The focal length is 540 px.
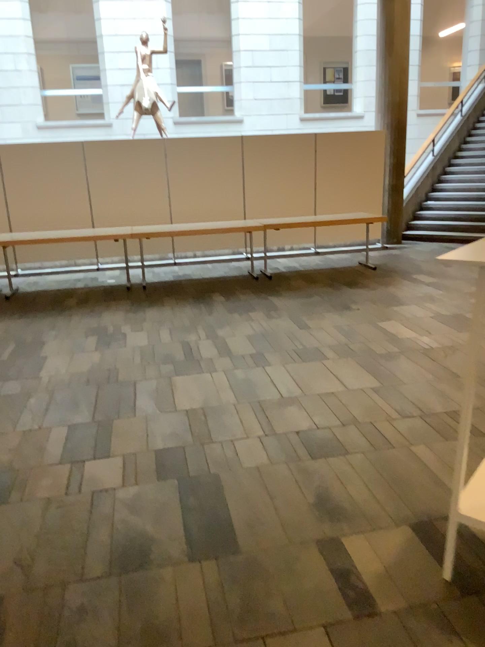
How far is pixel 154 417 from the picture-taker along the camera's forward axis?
3342 millimetres

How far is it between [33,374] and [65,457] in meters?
1.44

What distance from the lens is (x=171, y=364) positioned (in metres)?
4.24

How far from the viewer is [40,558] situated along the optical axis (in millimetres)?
2150

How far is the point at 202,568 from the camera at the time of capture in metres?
2.06

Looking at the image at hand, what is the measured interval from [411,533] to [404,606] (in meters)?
0.41

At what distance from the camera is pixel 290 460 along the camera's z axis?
9.16 ft

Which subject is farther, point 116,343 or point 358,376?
point 116,343

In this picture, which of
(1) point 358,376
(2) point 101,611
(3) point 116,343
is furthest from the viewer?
(3) point 116,343

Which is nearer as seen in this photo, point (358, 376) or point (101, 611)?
point (101, 611)

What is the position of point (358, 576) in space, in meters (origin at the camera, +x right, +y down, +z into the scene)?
(0.43, 0.94, 1.98)

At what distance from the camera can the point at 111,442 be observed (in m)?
3.05

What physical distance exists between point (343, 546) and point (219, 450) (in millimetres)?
959

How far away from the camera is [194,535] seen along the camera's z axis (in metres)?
2.25

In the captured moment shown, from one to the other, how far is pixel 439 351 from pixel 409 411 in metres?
1.19

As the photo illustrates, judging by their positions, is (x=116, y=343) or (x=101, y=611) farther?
(x=116, y=343)

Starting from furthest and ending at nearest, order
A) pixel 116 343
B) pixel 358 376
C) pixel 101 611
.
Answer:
pixel 116 343 > pixel 358 376 > pixel 101 611

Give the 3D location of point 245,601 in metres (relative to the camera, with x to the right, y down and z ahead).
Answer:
(0.01, 0.99, 1.89)

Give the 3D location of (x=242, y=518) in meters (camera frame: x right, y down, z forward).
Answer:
(0.00, 0.86, 2.35)

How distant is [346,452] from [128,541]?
121 cm

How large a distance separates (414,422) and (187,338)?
7.60ft

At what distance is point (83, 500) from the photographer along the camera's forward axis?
253cm

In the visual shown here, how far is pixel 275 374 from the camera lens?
3.96m
